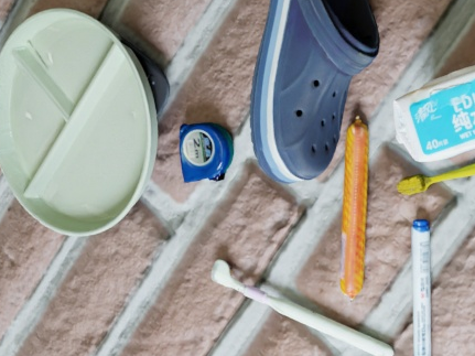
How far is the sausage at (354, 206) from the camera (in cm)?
89.4
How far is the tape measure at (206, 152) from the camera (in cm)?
96.3
